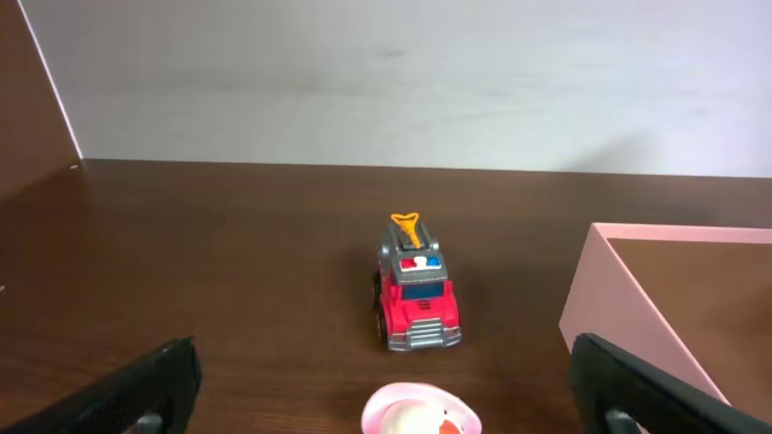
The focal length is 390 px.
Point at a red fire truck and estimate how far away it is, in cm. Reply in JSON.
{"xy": [414, 299], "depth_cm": 29.8}
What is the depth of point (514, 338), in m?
0.317
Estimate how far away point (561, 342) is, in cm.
31.3
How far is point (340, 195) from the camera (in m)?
0.535
